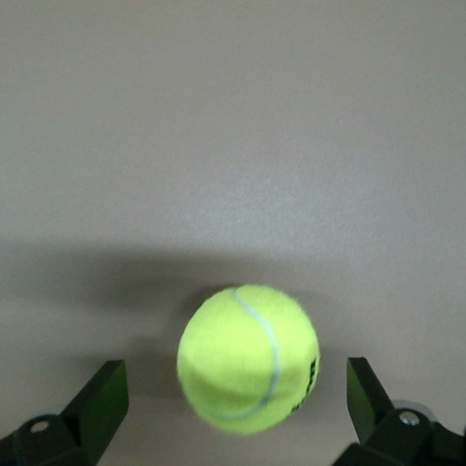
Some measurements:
Estimate the fuzzy yellow-green tennis ball's real width, not how big it looks in the image. Give it in centimetres. 6.2
